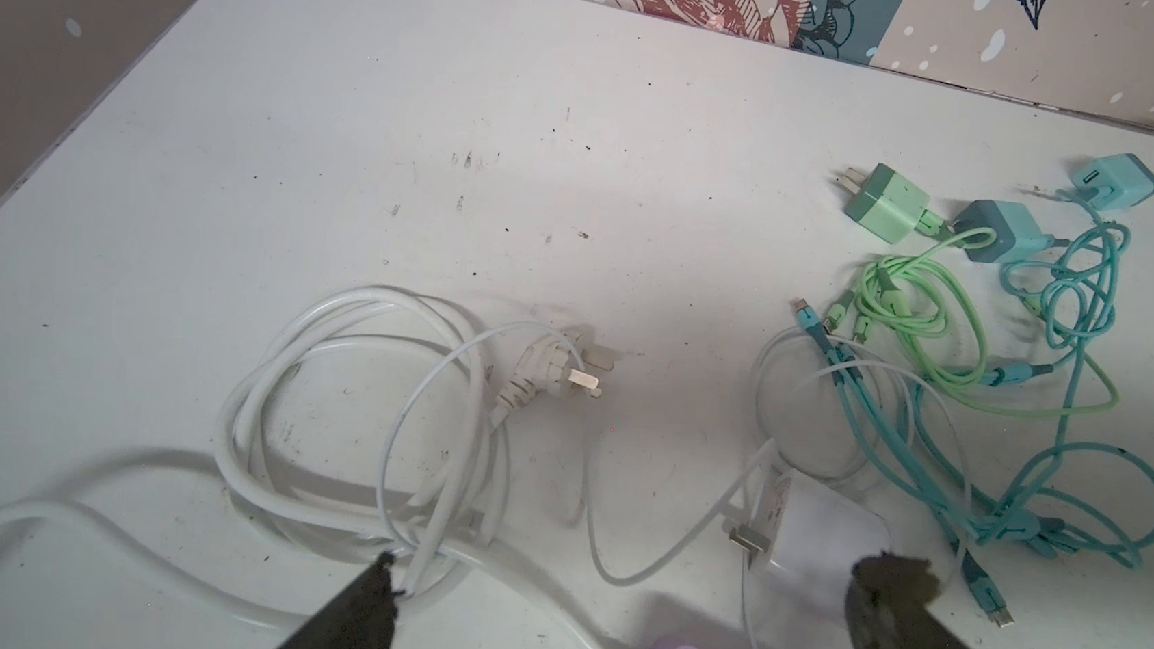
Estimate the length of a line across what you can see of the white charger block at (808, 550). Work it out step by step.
Real span ~ 5.1 cm
Opposite edges: (785, 591), (841, 495)
Span in the image = sqrt((841 - 785)**2 + (591 - 495)**2) = 111 px
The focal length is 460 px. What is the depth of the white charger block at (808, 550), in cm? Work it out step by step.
Depth = focal length * real span / span in the image = 460 * 5.1 / 111 = 21.1 cm
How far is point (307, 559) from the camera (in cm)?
20.5
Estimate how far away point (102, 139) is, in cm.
28.6
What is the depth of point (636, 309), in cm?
29.1
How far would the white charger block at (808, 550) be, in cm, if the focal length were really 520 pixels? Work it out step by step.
Depth = focal length * real span / span in the image = 520 * 5.1 / 111 = 23.9 cm
